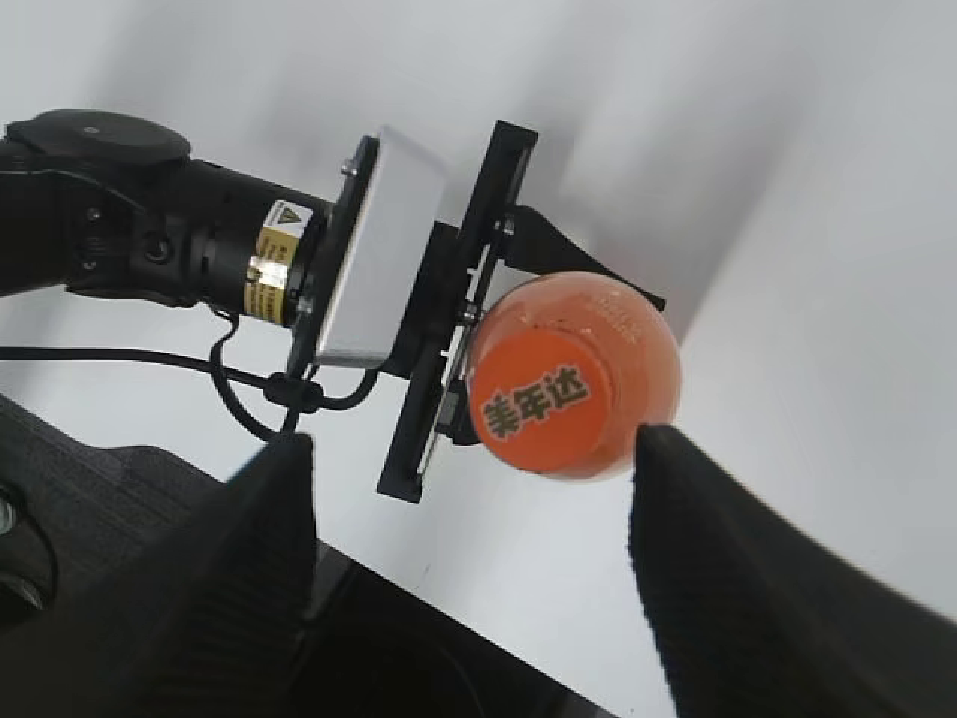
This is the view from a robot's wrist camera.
Q: What's the range from the camera to the bottle @ 573,365? Measure in m. No need to be exact.
A: 0.15 m
Q: will need to grip the orange cap @ 540,389, how wide is it
Measure in m. No need to be exact.
A: 0.03 m
Q: Let me know the depth of the orange cap @ 540,389. Measure in m. No need to be exact.
A: 0.15 m
